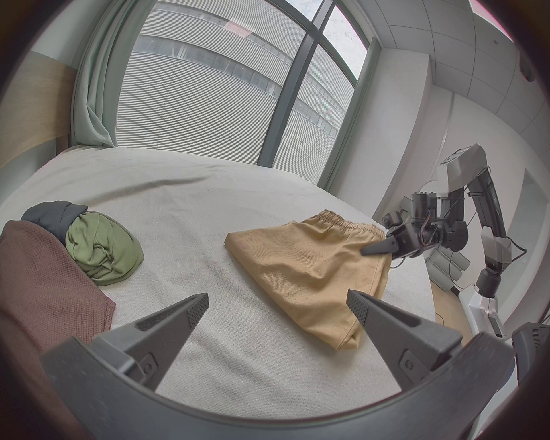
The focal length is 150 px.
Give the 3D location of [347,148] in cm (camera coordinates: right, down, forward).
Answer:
(98.8, -98.1, 177.4)

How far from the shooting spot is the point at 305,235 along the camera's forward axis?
309 millimetres

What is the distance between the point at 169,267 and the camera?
18.3cm

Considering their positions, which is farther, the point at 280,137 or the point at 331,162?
the point at 331,162

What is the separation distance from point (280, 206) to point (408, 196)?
2.470 meters

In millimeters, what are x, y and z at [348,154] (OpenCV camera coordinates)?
(1024, -917, 1826)

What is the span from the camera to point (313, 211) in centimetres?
62.6

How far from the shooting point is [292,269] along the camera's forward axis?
216 millimetres

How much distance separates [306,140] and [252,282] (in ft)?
5.663

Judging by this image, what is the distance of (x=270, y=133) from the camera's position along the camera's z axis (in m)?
1.324

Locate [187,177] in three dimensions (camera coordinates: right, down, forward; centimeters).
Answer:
(-31.9, -15.7, 48.0)

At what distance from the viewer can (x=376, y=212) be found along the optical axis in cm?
178.7

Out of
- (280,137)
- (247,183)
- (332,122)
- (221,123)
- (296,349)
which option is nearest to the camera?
(296,349)

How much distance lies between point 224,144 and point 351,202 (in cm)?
171.9

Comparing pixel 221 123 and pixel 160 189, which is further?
pixel 221 123

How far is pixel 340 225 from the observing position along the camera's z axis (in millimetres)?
296

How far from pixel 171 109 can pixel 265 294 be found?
120.7cm

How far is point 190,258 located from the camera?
21.3 centimetres

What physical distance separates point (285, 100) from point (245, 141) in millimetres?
556

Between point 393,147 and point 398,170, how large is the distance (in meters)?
0.312

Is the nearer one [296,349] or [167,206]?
[296,349]

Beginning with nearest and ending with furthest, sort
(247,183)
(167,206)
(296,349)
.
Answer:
(296,349), (167,206), (247,183)

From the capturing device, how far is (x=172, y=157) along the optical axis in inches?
27.17
